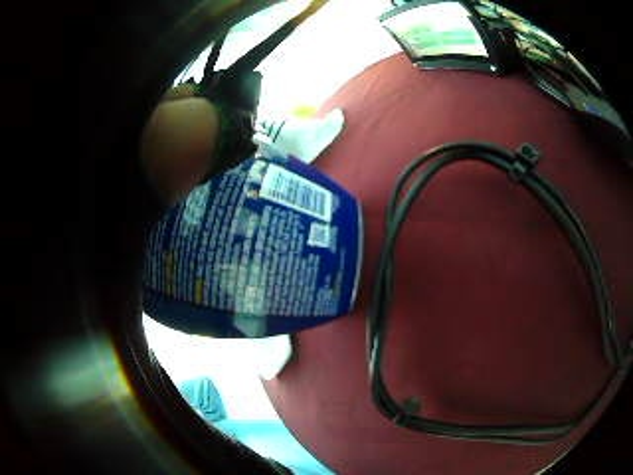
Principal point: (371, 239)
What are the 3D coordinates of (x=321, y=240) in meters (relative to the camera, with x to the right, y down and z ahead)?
(-0.022, 0.000, 0.071)

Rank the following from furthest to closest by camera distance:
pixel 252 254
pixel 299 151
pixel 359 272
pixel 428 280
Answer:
1. pixel 299 151
2. pixel 359 272
3. pixel 428 280
4. pixel 252 254

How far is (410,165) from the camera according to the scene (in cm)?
6.9

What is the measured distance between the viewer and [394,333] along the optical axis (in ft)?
0.228

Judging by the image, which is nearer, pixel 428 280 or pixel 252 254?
pixel 252 254

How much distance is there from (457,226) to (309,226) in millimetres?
64

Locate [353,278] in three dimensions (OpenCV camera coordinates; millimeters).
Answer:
(-10, 21, 85)

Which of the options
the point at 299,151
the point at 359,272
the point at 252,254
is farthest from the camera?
the point at 299,151

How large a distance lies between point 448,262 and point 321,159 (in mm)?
191

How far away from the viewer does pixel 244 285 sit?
4.2 cm

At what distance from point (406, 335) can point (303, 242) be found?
0.203 ft

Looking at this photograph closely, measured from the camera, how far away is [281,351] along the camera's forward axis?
114mm

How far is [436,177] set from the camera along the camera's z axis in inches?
2.96

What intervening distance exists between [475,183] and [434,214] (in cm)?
2.6

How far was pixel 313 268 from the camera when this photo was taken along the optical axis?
0.066 m

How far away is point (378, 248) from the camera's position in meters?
0.093

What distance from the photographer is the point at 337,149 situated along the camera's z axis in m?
0.164

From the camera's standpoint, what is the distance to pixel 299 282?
60 mm

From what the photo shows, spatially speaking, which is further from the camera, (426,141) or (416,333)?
(426,141)

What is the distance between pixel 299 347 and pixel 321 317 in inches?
3.94

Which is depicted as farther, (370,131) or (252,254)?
(370,131)

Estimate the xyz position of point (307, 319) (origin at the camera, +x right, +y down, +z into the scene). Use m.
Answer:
(-0.029, 0.036, 0.064)
